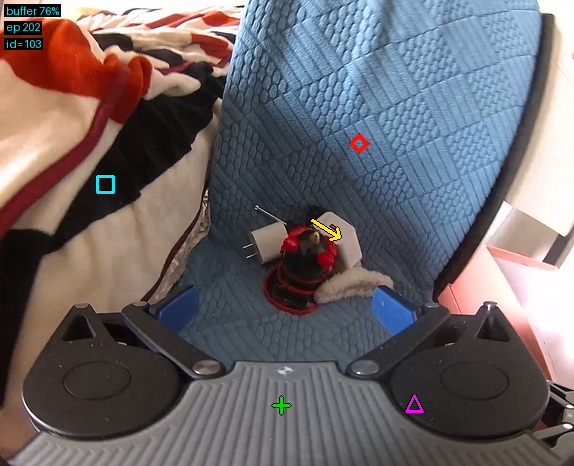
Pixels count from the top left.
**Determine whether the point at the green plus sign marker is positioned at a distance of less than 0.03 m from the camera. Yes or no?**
No

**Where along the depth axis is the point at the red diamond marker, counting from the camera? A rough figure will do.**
0.29 m

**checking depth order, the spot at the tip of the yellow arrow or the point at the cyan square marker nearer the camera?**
The point at the cyan square marker

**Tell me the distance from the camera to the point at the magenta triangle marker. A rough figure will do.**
0.04 m

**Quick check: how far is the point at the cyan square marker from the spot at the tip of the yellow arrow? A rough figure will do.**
0.25 m

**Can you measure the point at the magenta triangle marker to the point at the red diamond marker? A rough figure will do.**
0.28 m

